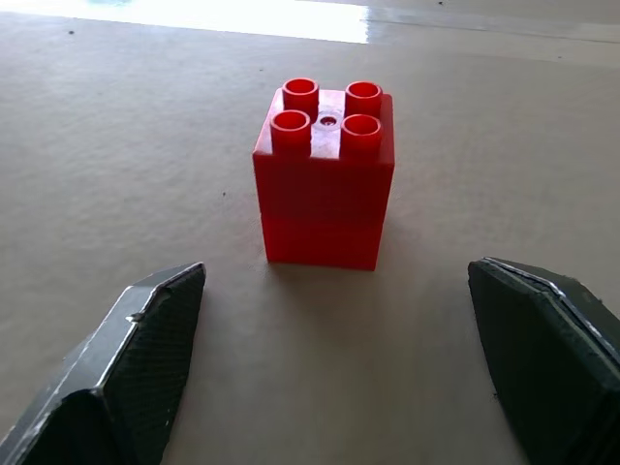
Ignore everything else; how wide is the red cube?
=> 0.03 m
How long does the red cube measure from end to end?
=> 0.05 m
